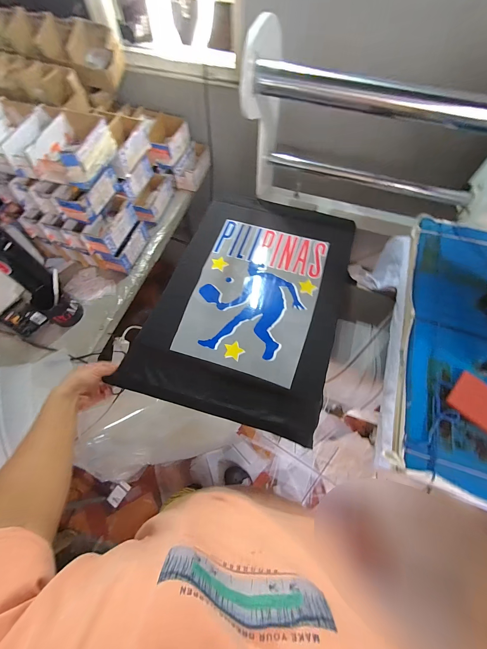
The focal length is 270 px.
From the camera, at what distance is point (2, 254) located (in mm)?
648

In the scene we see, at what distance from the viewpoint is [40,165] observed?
626mm

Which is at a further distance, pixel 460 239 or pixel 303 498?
pixel 303 498

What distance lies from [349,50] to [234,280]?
2.159 feet

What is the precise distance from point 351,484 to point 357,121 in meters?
1.40

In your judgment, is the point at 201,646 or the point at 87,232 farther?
the point at 87,232

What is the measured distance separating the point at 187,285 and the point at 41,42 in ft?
2.80

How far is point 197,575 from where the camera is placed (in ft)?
0.73

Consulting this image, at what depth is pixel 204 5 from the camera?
111.8cm

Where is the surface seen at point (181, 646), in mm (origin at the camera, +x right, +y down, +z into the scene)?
(-38, 197, 168)

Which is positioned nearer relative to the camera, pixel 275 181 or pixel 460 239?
pixel 460 239

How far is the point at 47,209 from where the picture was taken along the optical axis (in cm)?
72.3

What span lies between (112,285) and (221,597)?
2.621 feet

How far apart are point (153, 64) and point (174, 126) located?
16.1 centimetres

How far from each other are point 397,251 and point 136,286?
77.1 centimetres

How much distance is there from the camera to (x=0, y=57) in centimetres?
76.4

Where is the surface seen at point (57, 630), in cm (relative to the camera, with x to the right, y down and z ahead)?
(-11.9, 19.6, 17.6)

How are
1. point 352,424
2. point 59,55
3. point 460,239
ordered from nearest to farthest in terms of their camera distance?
point 460,239
point 59,55
point 352,424

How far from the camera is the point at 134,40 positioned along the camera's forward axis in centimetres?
87.5

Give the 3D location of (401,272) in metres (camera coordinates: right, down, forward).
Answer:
(0.414, -0.137, 0.718)

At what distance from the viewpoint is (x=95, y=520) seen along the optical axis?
1199 millimetres

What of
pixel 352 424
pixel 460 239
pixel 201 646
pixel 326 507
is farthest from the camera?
pixel 352 424

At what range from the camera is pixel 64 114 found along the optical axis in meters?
0.67
